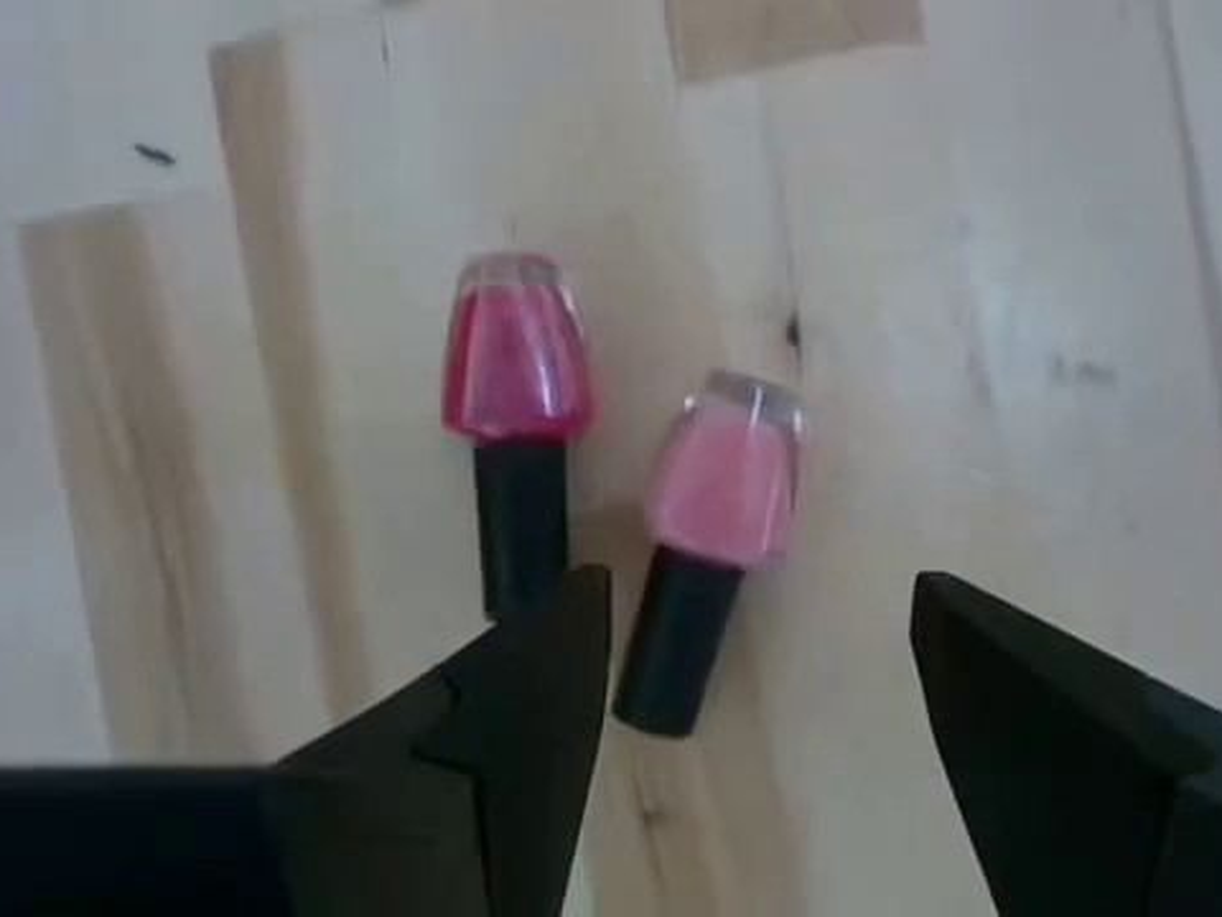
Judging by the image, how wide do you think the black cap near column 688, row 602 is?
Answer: 0.6 in
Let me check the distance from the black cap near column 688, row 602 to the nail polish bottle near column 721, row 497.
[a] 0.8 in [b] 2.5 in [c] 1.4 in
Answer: [a] 0.8 in
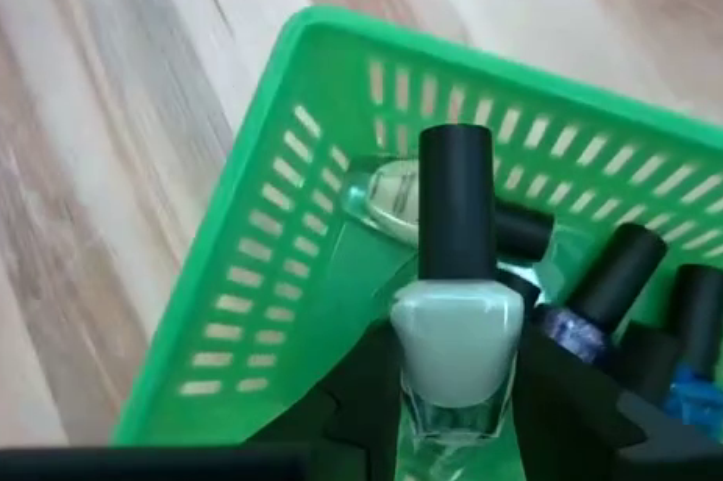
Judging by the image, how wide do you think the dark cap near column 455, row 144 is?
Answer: 0.6 in
